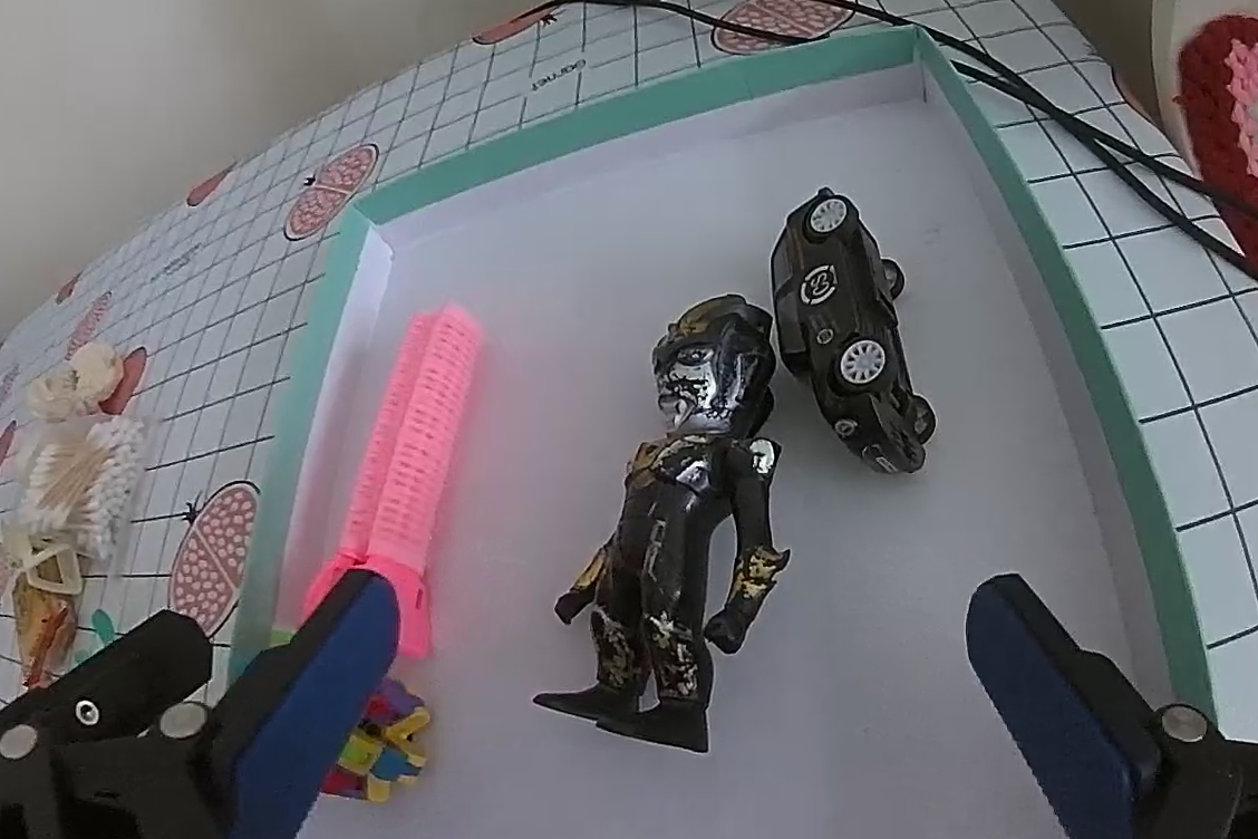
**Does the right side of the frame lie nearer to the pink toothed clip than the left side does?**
no

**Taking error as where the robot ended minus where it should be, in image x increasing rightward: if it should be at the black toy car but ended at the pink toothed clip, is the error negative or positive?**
negative

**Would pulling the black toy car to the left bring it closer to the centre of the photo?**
yes

